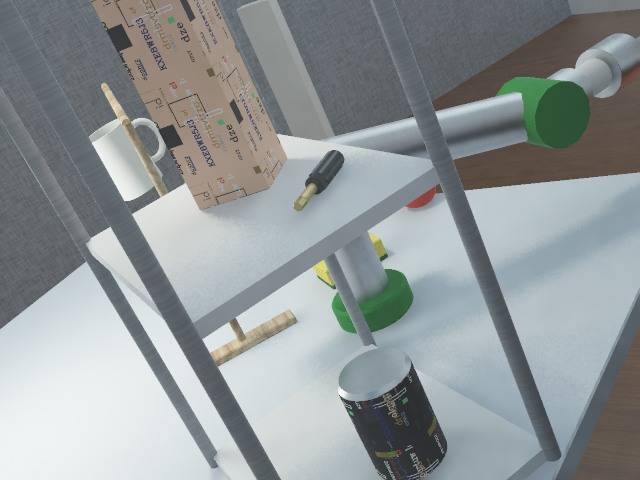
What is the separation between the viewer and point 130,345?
51.55 inches

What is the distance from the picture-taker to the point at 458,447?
2.534ft

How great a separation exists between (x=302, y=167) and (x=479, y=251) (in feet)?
0.62

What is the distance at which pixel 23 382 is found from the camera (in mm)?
1353

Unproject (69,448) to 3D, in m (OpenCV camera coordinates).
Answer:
(-0.341, 0.284, 1.099)

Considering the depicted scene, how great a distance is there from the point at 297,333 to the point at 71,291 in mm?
715

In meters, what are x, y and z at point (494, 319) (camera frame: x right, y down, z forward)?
(0.144, 0.066, 0.669)

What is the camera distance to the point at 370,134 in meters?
0.96

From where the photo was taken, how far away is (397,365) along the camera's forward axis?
73.3 centimetres

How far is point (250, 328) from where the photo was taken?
1.19 meters

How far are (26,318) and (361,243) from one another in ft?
2.93

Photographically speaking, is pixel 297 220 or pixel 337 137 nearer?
pixel 297 220

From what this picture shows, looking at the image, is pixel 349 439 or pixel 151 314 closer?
pixel 349 439

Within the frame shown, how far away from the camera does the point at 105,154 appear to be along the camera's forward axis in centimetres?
115.6

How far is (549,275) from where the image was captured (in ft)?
3.26

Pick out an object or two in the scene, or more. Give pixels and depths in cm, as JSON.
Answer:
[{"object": "can", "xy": [392, 414], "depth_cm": 72.0}, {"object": "screwdriver", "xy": [320, 177], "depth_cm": 65.6}]

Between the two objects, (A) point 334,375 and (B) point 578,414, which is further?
(A) point 334,375

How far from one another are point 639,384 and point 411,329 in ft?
3.49
